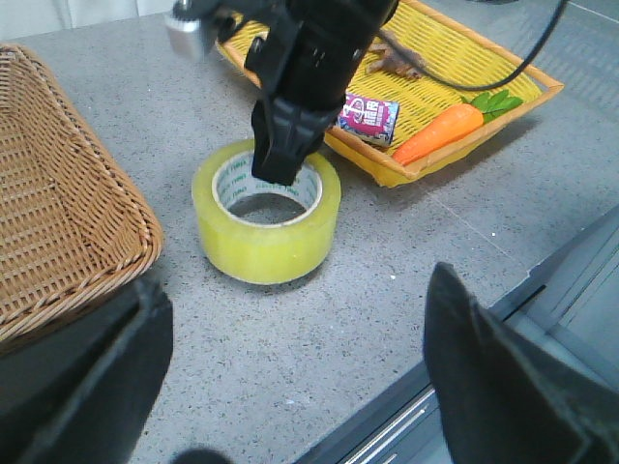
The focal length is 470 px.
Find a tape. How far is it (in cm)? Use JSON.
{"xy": [266, 227], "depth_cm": 34.5}
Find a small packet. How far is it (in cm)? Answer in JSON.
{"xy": [368, 116], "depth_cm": 48.7}
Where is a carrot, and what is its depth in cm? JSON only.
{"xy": [440, 133], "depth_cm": 49.2}
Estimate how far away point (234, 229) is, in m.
0.341
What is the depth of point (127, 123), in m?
0.522
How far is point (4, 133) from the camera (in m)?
0.466
